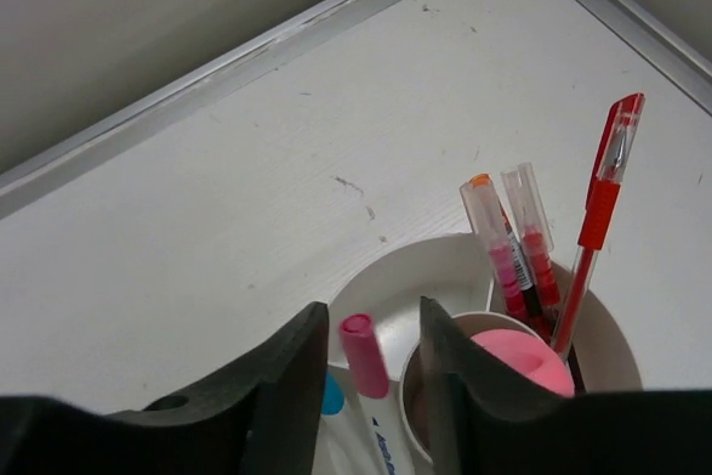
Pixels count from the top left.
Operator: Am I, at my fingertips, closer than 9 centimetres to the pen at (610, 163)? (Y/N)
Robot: N
